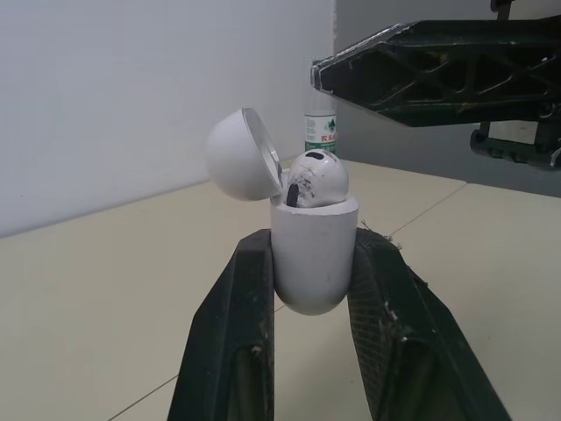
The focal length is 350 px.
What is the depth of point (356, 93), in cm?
9.1
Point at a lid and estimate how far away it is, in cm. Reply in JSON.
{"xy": [244, 168], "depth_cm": 7.3}
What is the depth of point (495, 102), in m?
0.091
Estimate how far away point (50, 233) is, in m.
0.516
